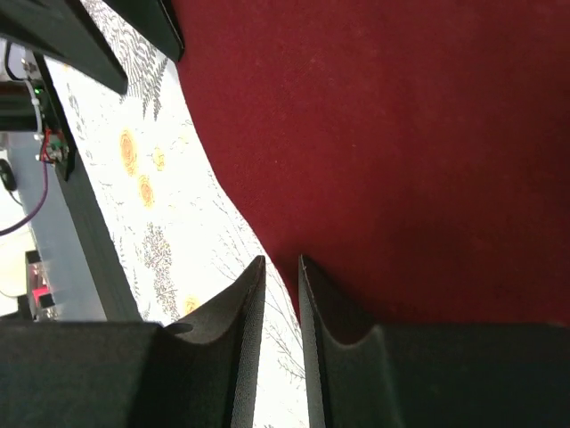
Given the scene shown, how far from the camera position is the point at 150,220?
0.890ft

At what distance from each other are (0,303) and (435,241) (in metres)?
1.066

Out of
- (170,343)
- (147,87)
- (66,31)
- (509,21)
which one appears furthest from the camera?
(147,87)

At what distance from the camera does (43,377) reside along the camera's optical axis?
3.1 cm

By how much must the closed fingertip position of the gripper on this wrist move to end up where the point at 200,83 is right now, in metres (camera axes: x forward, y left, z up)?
(0.034, 0.043, 0.090)

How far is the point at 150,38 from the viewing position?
0.190 meters

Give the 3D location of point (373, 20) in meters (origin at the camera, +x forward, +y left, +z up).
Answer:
(0.106, -0.027, 0.060)

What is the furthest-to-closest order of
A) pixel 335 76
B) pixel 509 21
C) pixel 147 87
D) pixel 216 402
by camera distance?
pixel 147 87, pixel 335 76, pixel 509 21, pixel 216 402

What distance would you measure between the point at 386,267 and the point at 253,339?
5.2 centimetres

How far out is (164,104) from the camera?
0.732ft

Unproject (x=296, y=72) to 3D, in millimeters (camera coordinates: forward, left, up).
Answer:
(134, -4, 56)

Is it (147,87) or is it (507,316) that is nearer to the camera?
(507,316)

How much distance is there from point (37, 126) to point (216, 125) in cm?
38.3

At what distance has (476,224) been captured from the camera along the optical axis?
98 millimetres

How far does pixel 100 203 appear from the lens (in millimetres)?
359

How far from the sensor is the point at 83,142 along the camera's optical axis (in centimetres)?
36.5

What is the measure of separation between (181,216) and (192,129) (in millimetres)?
61

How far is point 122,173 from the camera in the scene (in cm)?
29.7

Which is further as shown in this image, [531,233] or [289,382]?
[289,382]

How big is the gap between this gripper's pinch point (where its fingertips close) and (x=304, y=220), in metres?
0.020

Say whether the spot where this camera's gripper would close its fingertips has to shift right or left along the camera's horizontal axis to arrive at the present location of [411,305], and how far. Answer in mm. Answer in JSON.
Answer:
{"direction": "right", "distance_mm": 44}

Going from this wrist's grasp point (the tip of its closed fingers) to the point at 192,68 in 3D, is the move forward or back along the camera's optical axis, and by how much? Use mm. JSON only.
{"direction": "forward", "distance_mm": 37}

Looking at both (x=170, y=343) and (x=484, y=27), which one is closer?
(x=170, y=343)

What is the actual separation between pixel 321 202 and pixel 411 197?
0.124ft

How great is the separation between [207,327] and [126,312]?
330 millimetres

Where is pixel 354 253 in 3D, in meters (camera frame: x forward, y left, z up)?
(0.131, -0.026, -0.013)

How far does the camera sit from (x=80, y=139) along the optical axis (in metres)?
0.369
